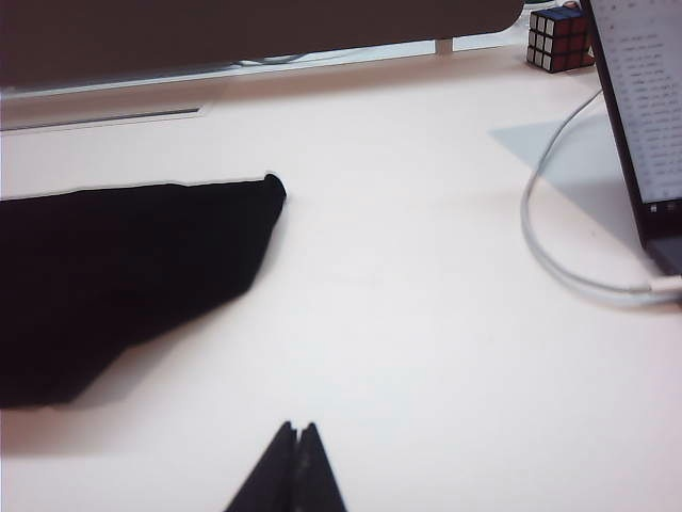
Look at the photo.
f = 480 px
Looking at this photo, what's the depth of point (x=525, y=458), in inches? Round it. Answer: approx. 8 inches
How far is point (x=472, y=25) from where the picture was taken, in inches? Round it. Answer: approx. 25 inches
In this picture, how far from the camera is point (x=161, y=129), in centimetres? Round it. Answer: approx. 57 centimetres
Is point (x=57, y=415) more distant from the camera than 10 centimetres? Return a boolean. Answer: true
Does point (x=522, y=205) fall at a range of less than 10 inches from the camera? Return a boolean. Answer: false
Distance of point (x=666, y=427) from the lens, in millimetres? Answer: approx. 212 millimetres
